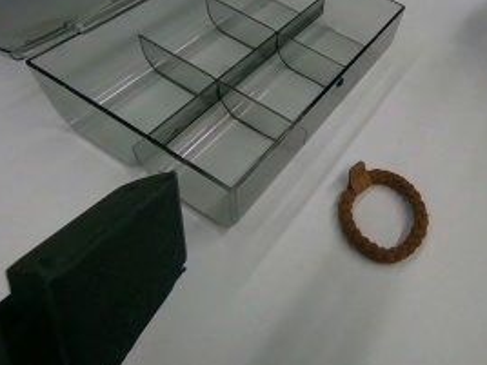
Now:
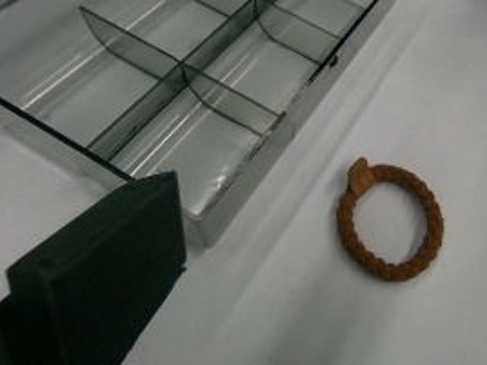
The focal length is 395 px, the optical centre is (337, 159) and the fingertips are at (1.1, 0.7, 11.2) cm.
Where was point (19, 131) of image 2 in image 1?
[86, 128]
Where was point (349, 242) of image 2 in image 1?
[348, 228]
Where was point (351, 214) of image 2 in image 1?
[350, 207]
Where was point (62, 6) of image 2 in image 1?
[126, 34]
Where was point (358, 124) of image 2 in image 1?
[359, 138]
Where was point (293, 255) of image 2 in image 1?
[301, 237]
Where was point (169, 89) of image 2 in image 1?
[204, 103]
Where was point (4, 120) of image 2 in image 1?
[78, 117]
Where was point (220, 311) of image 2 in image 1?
[239, 278]
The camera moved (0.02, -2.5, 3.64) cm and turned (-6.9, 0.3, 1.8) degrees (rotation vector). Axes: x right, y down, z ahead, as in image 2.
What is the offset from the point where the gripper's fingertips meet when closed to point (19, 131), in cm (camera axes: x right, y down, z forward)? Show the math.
Match in image 1: (86, 128)
Lens distortion: small
With the camera's turn undone = (86, 128) rotated by (6.9, -0.3, -1.8) degrees = (77, 87)
Disparity in x = 77 - 19 = 58 px
Pixels from centre = 77 - 337 = -260 px
Depth = (focal length × move right - pixels from centre × move ahead) / disparity = (395 × 0.02 - (-260) × 3.64) / 58 = (7.9 - (-946.4)) / 58 = 954.3 / 58 = 16.5 cm
Right of the camera ≈ -13.5 cm
Down from the camera ≈ -1.2 cm
Offset = (right, down, depth) - fingertips = (-13.5, -1.2, 16.5) - (1.1, 0.7, 11.2) = (-14.6, -1.9, 5.3) cm
Between the fingers? no
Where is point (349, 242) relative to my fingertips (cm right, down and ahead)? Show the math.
Match in image 1: (348, 228)
Lens distortion: small
With the camera's turn undone = (348, 228) rotated by (6.9, -0.3, -1.8) degrees = (347, 179)
Disparity in y = 179 - 242 = -63 px
Pixels from centre = 179 - 159 = 20 px
Depth = (focal length × move down - pixels from centre × move ahead) / disparity = (395 × (-2.5) - 20 × 3.64) / (-63) = (-987.5 - 72.8) / (-63) = -1060.3 / (-63) = 16.8 cm
Right of the camera = (x - centre x) × depth / focal length = (349 - 337) × 16.8 / 395 = 0.5 cm
Down from the camera = (y - centre y) × depth / focal length = (242 - 159) × 16.8 / 395 = 3.5 cm
Offset = (right, down, depth) - fingertips = (0.5, 3.5, 16.8) - (1.1, 0.7, 11.2) = (-0.6, 2.8, 5.6) cm
Between the fingers? no
